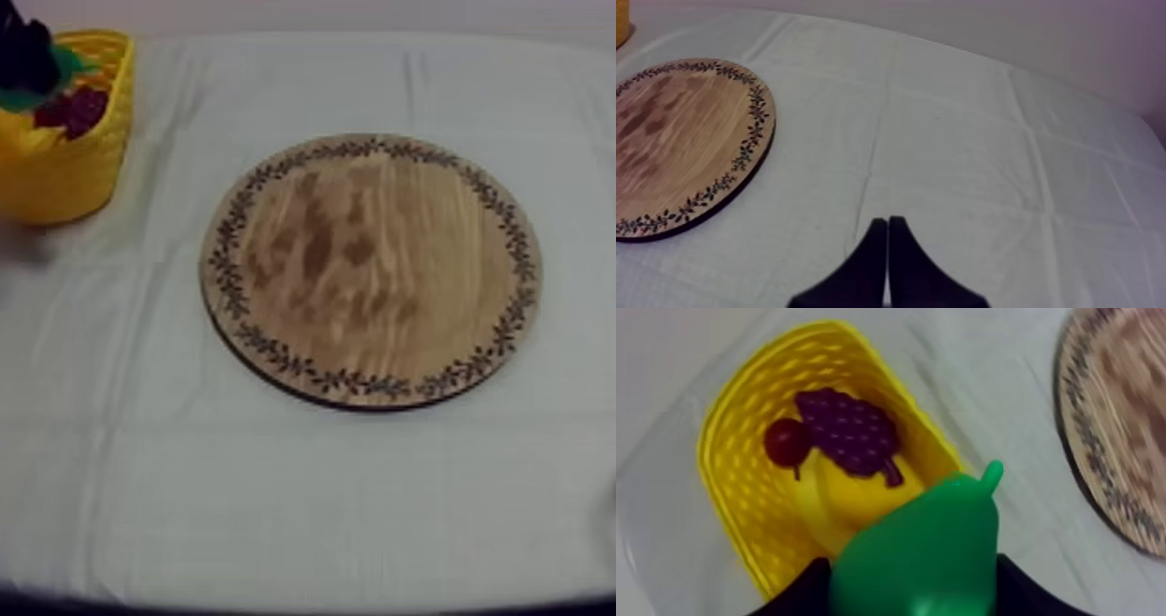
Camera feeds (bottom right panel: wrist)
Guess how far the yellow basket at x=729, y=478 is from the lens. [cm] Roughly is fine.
33
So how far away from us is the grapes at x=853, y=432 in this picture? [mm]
332
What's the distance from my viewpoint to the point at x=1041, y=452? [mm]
332
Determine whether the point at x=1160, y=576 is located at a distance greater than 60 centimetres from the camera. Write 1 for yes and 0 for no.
0
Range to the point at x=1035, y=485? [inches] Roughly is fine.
13
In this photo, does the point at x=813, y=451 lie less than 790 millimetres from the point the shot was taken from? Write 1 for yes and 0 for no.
1
